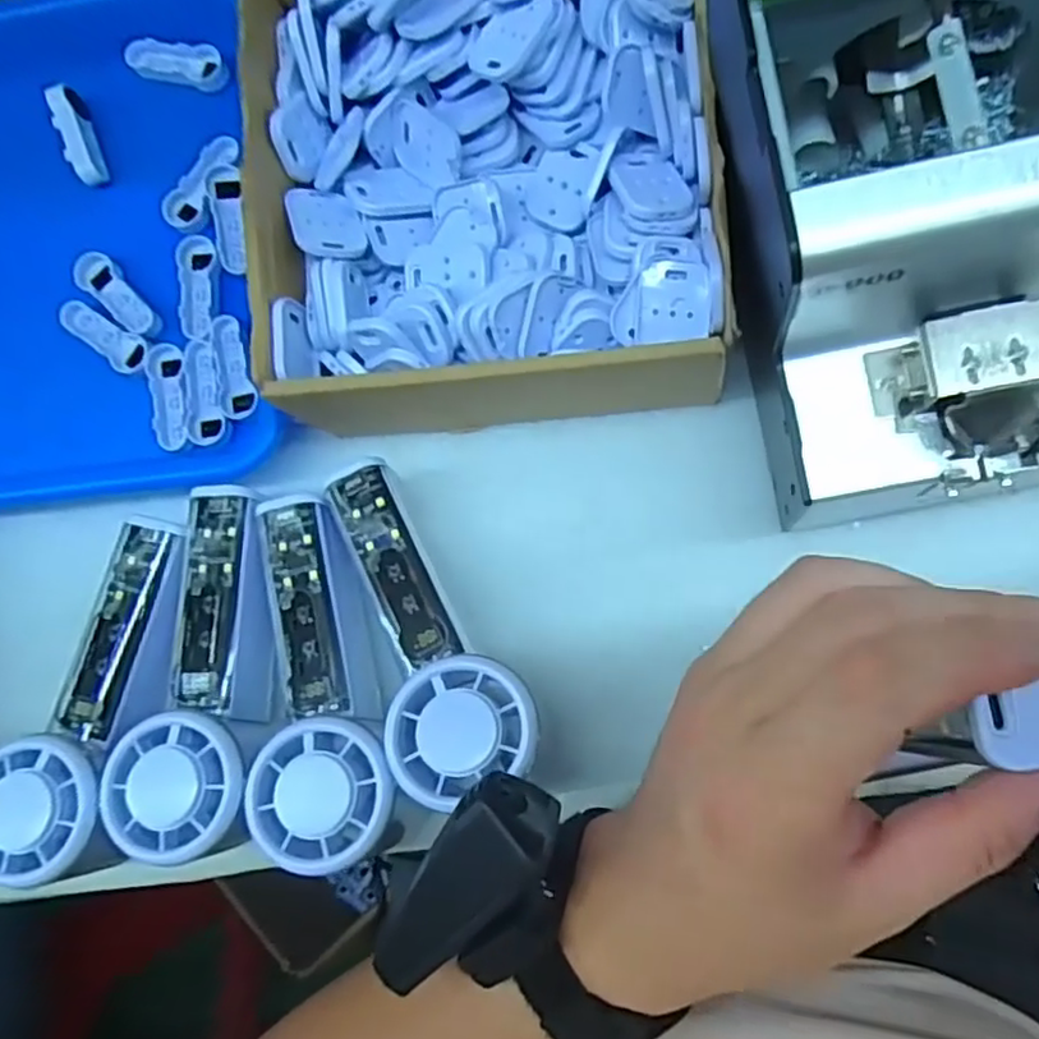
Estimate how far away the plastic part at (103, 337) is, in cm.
38.2
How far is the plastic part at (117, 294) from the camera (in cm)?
38.2
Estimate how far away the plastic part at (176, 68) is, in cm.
40.2
